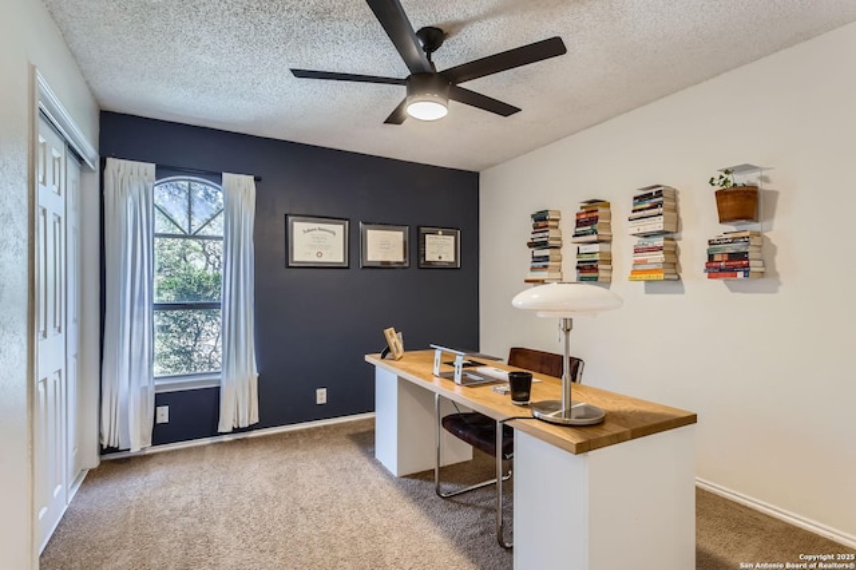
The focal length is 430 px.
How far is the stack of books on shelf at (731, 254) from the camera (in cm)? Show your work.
Endpoints: (704, 263), (765, 263)
Actual size ~ 32.8 cm
Size in pixels = 765 - 704 = 61 px
Depth = focal length * actual size / size in pixels = 430 * 32.8 / 61 = 231.2 cm
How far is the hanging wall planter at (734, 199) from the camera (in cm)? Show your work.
Endpoints: (728, 168), (728, 223)
Actual size ~ 29.4 cm
Size in pixels = 223 - 168 = 55 px
Depth = focal length * actual size / size in pixels = 430 * 29.4 / 55 = 229.9 cm
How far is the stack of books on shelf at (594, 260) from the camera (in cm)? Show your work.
Endpoints: (594, 242), (594, 282)
Actual size ~ 30.0 cm
Size in pixels = 282 - 242 = 40 px
Depth = focal length * actual size / size in pixels = 430 * 30.0 / 40 = 322.5 cm
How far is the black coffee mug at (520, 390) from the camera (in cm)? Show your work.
Endpoints: (520, 371), (520, 405)
Actual size ~ 14.2 cm
Size in pixels = 405 - 371 = 34 px
Depth = focal length * actual size / size in pixels = 430 * 14.2 / 34 = 179.6 cm
